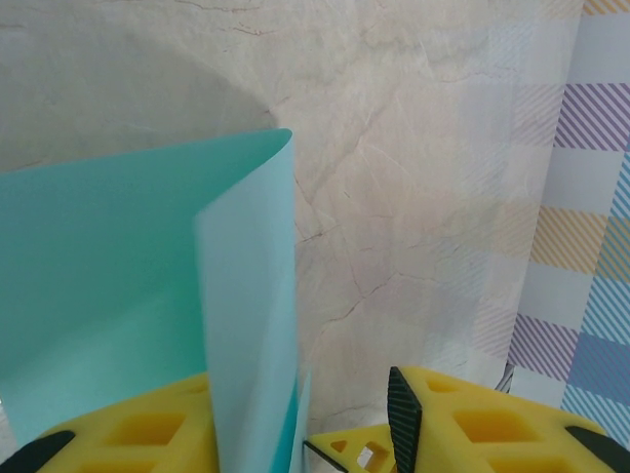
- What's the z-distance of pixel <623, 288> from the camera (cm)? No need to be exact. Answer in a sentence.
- That's 56cm.
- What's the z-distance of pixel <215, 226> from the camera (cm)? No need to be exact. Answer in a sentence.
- That's 12cm.
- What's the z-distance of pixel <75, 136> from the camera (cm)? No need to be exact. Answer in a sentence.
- That's 9cm.
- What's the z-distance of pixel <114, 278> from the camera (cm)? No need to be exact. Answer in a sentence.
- That's 11cm.
